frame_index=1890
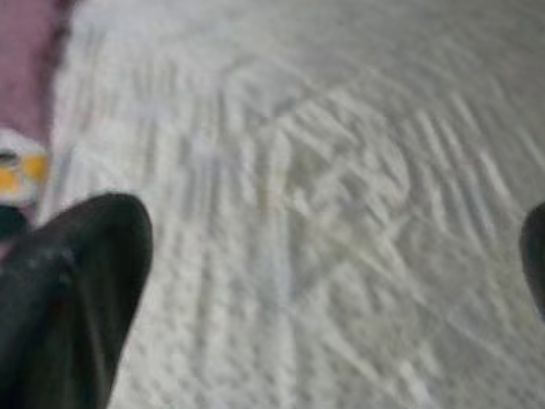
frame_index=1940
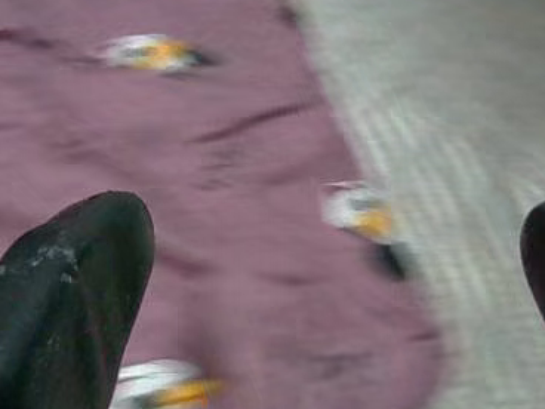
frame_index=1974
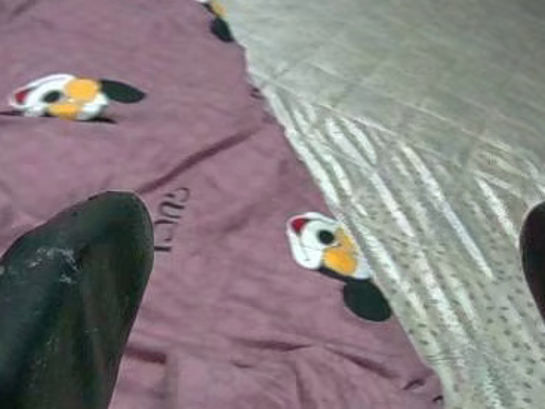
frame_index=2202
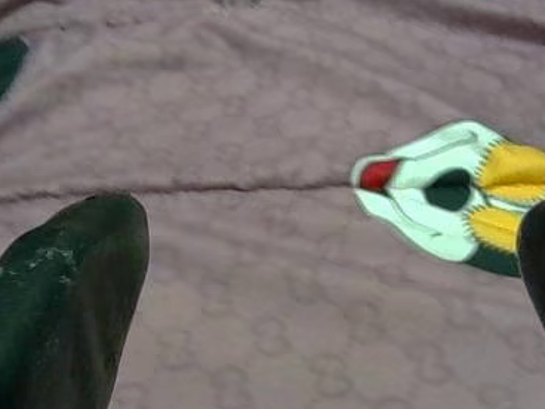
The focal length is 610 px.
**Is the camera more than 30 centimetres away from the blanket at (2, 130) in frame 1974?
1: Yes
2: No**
1

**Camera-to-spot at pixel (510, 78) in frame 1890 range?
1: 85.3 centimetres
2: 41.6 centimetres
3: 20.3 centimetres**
1

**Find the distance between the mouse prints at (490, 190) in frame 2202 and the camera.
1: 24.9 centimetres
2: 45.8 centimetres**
1

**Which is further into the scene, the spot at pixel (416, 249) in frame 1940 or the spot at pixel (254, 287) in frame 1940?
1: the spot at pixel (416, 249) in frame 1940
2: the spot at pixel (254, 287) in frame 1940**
1

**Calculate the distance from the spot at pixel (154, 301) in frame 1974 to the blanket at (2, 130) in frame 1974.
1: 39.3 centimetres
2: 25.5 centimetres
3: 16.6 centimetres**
2

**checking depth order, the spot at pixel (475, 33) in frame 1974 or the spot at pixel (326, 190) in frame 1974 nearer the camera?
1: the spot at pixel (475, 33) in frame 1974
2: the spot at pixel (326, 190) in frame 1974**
2

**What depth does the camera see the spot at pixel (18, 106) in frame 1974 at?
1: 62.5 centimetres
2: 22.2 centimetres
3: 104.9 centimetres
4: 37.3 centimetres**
1

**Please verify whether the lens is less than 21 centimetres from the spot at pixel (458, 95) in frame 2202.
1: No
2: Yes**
1

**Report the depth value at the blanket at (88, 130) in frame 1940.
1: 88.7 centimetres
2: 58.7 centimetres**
2

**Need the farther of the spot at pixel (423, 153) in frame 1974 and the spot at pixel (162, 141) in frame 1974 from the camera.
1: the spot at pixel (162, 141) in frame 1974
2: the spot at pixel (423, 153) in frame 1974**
2

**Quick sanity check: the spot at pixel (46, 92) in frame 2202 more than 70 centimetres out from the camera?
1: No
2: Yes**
1

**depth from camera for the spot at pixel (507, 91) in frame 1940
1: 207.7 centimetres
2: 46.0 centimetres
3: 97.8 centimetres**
3

